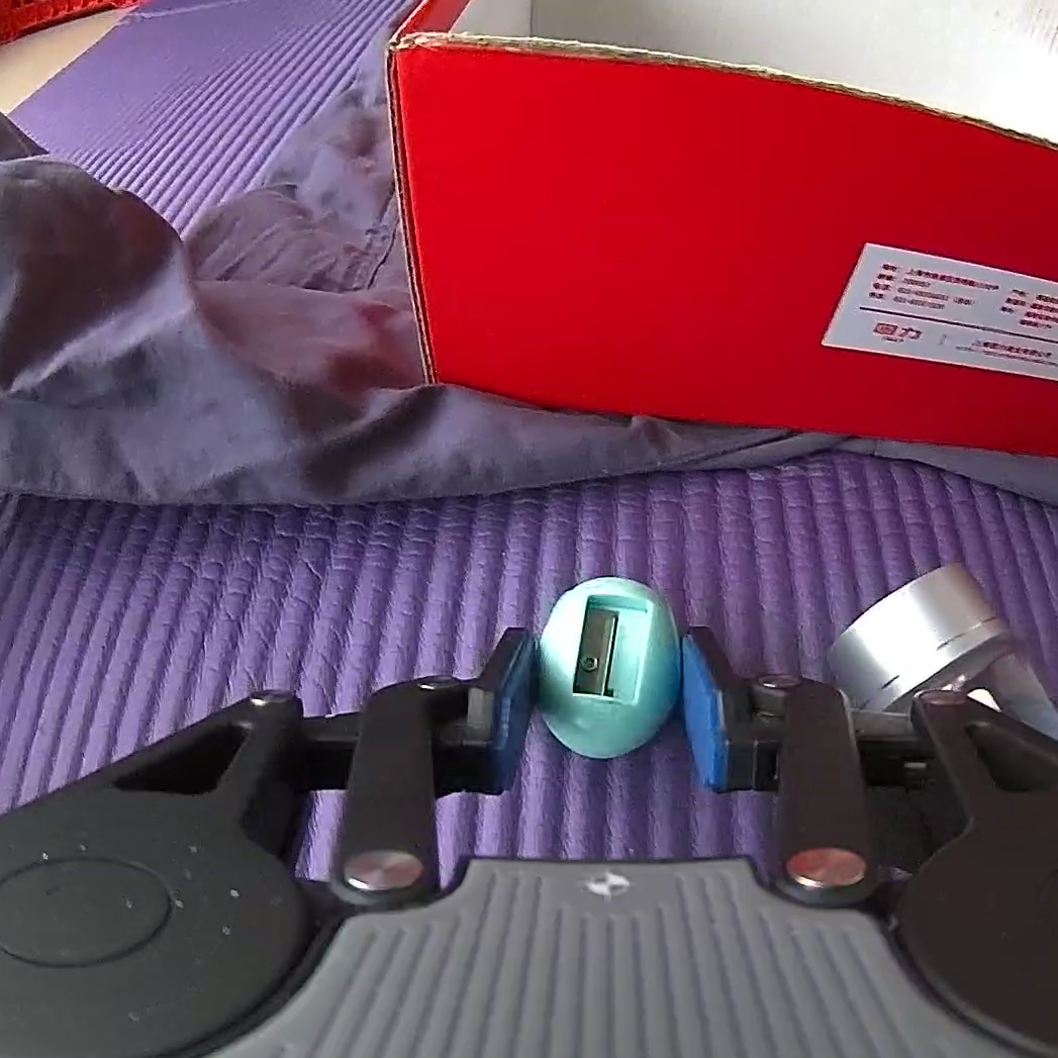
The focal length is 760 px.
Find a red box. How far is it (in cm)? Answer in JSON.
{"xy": [745, 155], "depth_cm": 13.5}
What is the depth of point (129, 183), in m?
0.30
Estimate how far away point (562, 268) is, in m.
0.17
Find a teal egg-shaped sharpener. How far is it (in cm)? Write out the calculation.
Position in the image: (610, 648)
Opposite edges: (608, 577), (608, 757)
Size in the image = 757 - 577 = 180 px
True size ≈ 3.5 cm
Depth = focal length × true size / size in the image = 760 × 3.5 / 180 = 14.8 cm
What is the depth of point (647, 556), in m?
0.19
